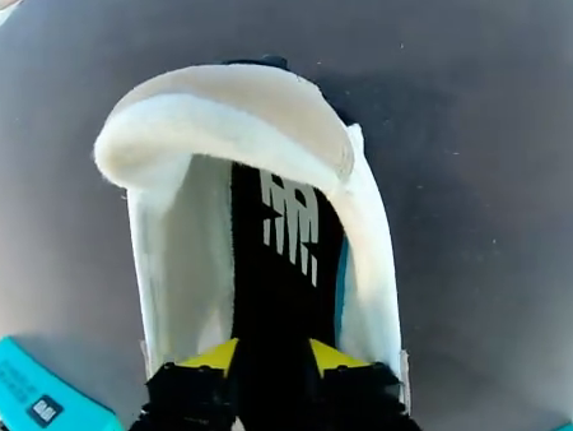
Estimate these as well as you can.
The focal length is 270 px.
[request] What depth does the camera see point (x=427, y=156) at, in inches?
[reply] 5.5 in
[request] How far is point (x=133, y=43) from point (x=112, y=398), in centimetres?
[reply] 38.8 cm
